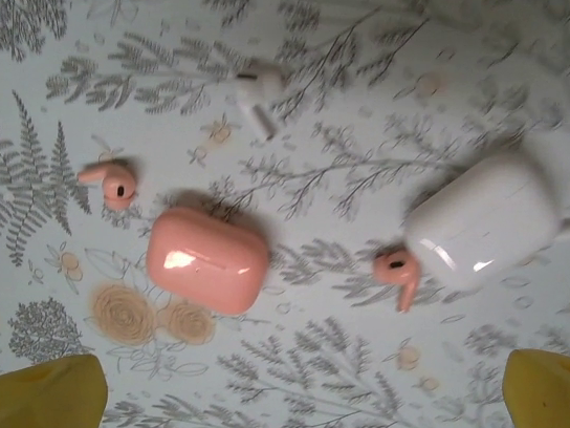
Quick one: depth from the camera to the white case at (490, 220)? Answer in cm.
16 cm
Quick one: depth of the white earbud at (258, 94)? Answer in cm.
18 cm
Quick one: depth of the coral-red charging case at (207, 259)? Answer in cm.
19 cm
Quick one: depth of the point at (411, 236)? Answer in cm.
18 cm
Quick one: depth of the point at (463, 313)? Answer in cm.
20 cm
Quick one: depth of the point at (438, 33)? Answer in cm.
16 cm
